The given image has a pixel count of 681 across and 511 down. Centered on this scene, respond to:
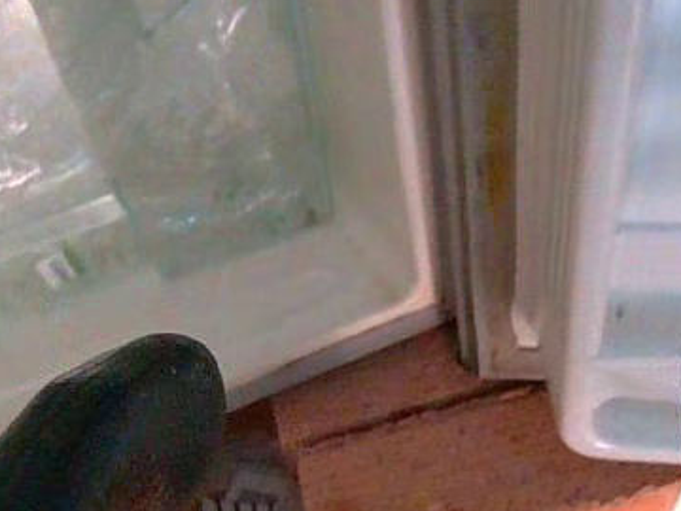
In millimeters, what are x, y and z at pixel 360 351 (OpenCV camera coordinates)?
(11, 53, 425)

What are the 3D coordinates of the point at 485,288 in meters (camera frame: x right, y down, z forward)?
(0.070, 0.016, 0.367)

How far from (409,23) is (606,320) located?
14.4cm

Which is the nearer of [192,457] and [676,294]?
[192,457]

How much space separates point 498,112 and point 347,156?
0.483ft

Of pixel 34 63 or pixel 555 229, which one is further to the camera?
pixel 34 63

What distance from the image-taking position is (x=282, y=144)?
1.444 ft

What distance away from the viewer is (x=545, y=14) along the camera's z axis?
214mm

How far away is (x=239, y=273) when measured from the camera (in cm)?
44.0

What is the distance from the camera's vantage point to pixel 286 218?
46.0 cm

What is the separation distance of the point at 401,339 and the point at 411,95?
16.2 cm

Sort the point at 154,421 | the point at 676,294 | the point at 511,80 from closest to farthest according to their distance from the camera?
the point at 154,421
the point at 676,294
the point at 511,80

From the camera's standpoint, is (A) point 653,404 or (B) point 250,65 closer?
(A) point 653,404

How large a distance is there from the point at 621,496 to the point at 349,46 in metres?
0.26

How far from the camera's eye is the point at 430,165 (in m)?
0.36

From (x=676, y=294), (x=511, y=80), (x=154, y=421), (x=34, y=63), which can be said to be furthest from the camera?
(x=34, y=63)

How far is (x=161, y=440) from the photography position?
0.270ft

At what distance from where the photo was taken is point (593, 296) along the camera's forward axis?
0.791 feet

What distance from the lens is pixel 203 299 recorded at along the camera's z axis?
430mm

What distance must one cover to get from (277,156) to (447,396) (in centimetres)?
16.4

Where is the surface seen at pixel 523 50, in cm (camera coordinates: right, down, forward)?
(5.7, -6.3, 24.1)

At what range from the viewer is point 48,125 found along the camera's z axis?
15.45 inches

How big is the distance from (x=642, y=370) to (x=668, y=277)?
1.42 inches
